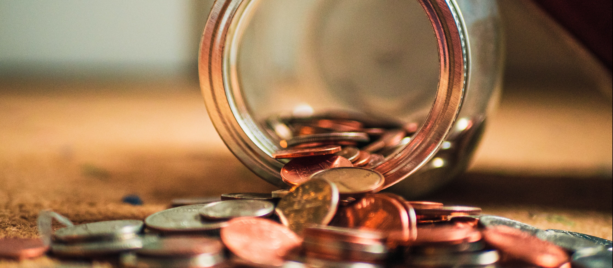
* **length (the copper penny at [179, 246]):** 19 mm
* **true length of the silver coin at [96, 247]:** 21 mm
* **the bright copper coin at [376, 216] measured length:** 18 mm
